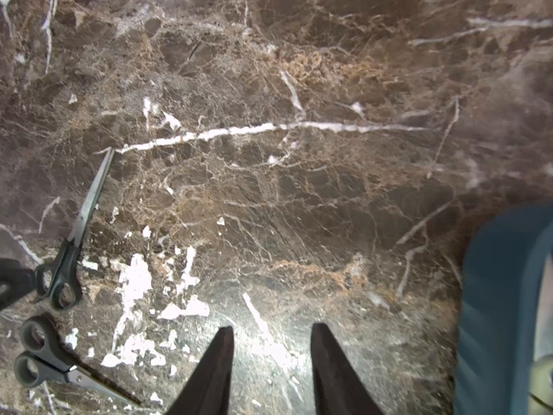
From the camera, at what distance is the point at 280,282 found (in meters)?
0.182

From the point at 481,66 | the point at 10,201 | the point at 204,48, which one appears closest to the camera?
the point at 481,66

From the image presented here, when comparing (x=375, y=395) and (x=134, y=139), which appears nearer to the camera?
(x=375, y=395)

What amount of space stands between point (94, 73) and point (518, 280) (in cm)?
33.2

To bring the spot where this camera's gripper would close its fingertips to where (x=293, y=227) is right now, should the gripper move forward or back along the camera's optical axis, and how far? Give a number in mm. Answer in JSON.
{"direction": "forward", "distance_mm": 86}

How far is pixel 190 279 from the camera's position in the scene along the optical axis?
0.195m

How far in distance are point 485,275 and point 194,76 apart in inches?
9.43

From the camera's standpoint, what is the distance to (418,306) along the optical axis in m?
0.166

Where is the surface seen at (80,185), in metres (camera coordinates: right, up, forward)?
(-0.189, 0.020, 0.215)

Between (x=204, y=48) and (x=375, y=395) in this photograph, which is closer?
(x=375, y=395)

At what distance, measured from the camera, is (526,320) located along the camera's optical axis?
3.84 inches

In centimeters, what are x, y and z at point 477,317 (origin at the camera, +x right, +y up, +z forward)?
(11.2, -5.7, 13.4)

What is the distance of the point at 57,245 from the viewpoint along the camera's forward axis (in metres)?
0.219

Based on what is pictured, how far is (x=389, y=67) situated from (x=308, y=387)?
22.8 cm

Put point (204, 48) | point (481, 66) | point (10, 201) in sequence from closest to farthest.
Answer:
1. point (481, 66)
2. point (204, 48)
3. point (10, 201)

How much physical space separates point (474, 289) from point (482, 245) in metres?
0.025

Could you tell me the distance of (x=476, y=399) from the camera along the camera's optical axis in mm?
129

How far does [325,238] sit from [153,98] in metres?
0.187

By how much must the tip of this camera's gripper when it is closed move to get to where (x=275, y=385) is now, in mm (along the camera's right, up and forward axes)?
(2, -78, 87)

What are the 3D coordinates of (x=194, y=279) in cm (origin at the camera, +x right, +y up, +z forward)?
(-6.9, -5.7, 19.4)

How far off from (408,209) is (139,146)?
22.6 centimetres

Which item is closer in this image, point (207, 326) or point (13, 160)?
point (207, 326)

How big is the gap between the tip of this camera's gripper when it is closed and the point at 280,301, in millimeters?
89

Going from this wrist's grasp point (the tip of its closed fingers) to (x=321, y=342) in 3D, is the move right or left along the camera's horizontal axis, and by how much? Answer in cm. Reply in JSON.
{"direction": "right", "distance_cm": 1.9}

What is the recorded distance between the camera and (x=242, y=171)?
7.43 inches

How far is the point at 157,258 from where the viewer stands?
0.657ft

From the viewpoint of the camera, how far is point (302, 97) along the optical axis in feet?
0.596
